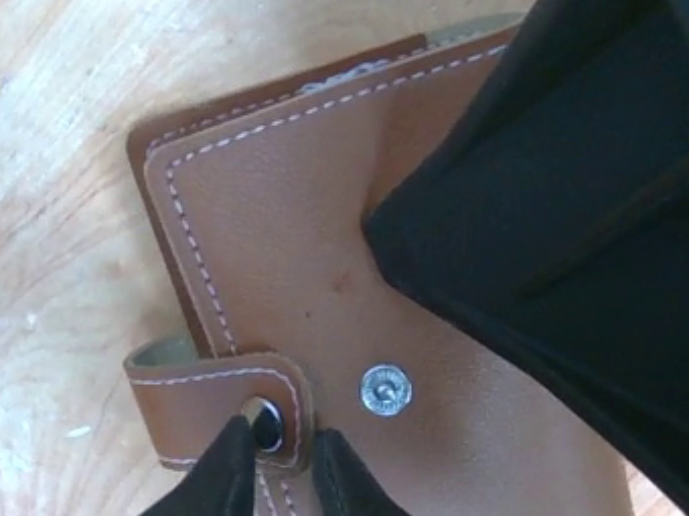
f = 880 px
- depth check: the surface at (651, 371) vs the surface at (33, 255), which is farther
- The surface at (33, 255)
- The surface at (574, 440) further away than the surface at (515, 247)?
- Yes
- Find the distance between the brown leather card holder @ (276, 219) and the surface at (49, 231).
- 4.6 cm
